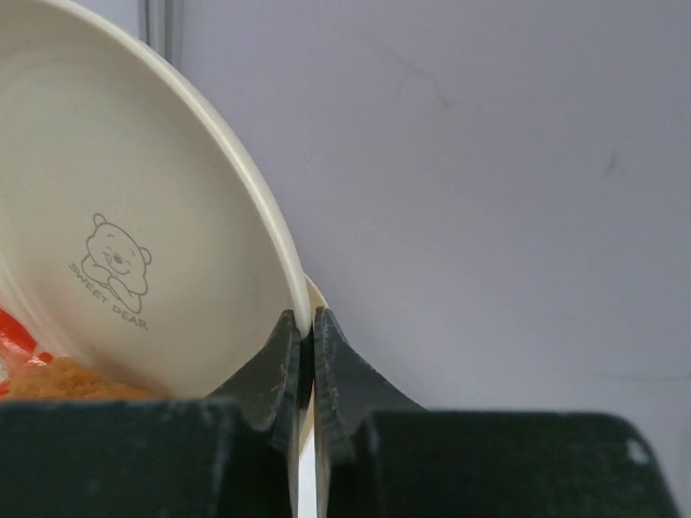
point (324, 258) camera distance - 0.473 m.
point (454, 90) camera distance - 0.284 m.
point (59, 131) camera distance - 0.155 m.
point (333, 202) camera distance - 0.418 m.
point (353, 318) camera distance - 0.488 m.
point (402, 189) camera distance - 0.354 m.
